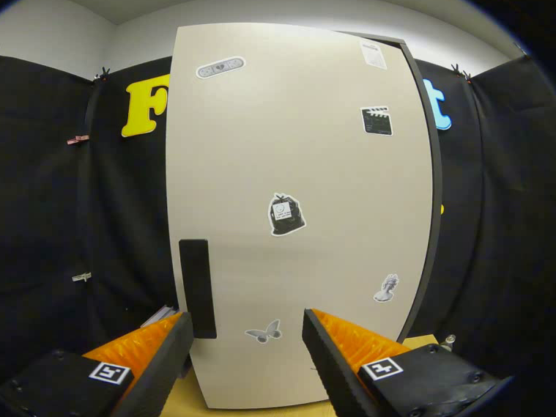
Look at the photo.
<question>whats closer to the camera the point at x=150, y=107 or the point at x=370, y=342</question>
<answer>The point at x=370, y=342</answer>
<question>Tell me the distance between the camera and the point at x=425, y=243. Report lengths in millimeters. No need to be exact.</question>
<answer>~270 millimeters</answer>
<question>Could you tell me how far apart the point at x=142, y=368 and the point at x=425, y=243 really are, in millimeters? No need to be exact.</question>
<answer>~324 millimeters</answer>
<question>Is the point at x=159, y=292 less than 1400 millimeters out from the lens?</question>
<answer>Yep</answer>
<question>Which one is closer to the lens, the point at x=142, y=368 or the point at x=114, y=132, in this image?</question>
<answer>The point at x=142, y=368</answer>
<question>how far between the point at x=114, y=132 and the point at x=370, y=342
Report lengths in millimeters. No need to be exact.</question>
<answer>~1044 millimeters</answer>
